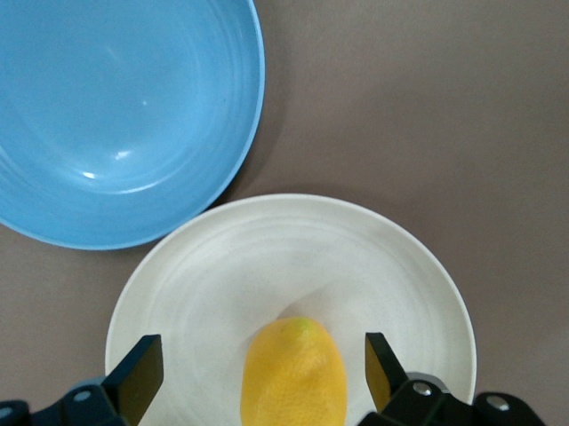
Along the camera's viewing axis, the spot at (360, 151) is 0.211 m out.
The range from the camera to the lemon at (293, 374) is 0.176 m.
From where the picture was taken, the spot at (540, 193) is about 0.215 m away.
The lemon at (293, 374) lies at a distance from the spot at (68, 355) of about 0.164 m.
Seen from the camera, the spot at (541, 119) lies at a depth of 0.207 m.
